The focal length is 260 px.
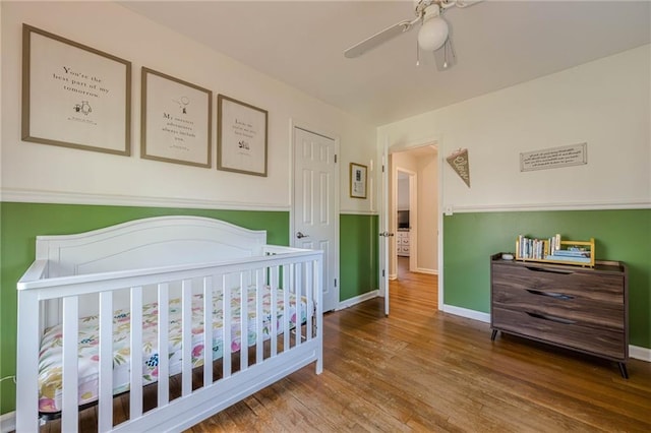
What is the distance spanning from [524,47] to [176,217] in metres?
2.85

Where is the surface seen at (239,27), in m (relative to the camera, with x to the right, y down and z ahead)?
(-0.60, -1.31, 1.82)

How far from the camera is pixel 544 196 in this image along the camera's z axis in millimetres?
2402

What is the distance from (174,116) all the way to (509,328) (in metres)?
3.09

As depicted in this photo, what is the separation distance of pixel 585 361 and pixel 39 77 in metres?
3.94

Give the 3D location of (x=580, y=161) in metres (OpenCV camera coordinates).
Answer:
(2.16, -0.47, 2.24)

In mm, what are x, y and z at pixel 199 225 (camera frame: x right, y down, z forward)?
(-932, 64, 1953)

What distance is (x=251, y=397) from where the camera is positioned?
156 cm

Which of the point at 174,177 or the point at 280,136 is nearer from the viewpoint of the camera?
the point at 174,177

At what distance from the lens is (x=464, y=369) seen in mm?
1854

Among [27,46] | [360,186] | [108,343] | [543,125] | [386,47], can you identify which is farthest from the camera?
[360,186]

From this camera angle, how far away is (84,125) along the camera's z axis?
1521 millimetres

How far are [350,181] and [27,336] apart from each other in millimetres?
2878

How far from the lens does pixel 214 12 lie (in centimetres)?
169

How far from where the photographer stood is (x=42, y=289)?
917 millimetres

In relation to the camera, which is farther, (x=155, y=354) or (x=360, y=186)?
(x=360, y=186)

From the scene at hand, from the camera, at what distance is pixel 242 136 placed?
224cm

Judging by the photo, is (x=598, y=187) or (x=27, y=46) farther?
(x=598, y=187)

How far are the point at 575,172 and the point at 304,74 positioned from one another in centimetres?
251

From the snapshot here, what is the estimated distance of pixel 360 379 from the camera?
1730mm

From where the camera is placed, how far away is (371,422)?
53.7 inches

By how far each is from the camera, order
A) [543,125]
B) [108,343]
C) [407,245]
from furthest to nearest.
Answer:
[407,245] → [543,125] → [108,343]

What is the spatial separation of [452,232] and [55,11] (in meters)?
3.54
